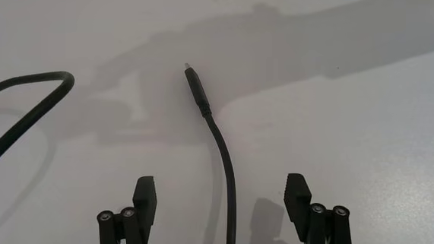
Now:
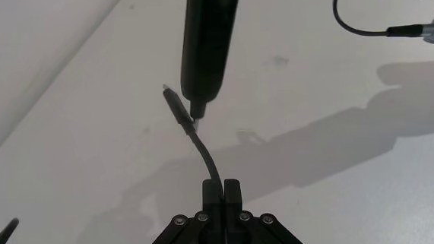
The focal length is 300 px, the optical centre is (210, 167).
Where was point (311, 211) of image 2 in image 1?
[345, 97]
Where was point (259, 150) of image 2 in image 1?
[297, 22]
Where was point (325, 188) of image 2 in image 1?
[367, 75]
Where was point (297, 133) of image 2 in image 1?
[346, 10]
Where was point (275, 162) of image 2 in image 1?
[313, 38]
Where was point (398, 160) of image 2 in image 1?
out of view
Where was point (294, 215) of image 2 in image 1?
[325, 98]
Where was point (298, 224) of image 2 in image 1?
[327, 108]
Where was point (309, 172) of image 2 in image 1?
[352, 55]
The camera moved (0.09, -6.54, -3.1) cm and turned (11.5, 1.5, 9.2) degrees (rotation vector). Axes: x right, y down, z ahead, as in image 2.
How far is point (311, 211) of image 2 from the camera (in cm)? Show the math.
Match in image 1: (345, 97)
Lens distortion: small
Corrected for the turn = (345, 97) rotated by (-11.5, -1.5, -9.2) degrees = (324, 140)
Disparity in y = 140 - 211 = -71 px
Pixels from centre = 140 - 167 = -27 px
Depth = (focal length * move down - pixels from centre * move ahead) / disparity = (300 * (-6.54) - (-27) * (-3.1)) / (-71) = (-1962 - 83.7) / (-71) = -2045.7 / (-71) = 28.8 cm
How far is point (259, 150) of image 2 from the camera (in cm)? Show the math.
Match in image 1: (297, 22)
Lens distortion: small
Corrected for the turn = (297, 22) rotated by (-11.5, -1.5, -9.2) degrees = (265, 81)
Disparity in y = 81 - 150 = -69 px
Pixels from centre = 81 - 167 = -86 px
Depth = (focal length * move down - pixels from centre * move ahead) / disparity = (300 * (-6.54) - (-86) * (-3.1)) / (-69) = (-1962 - 266.6) / (-69) = -2228.6 / (-69) = 32.3 cm
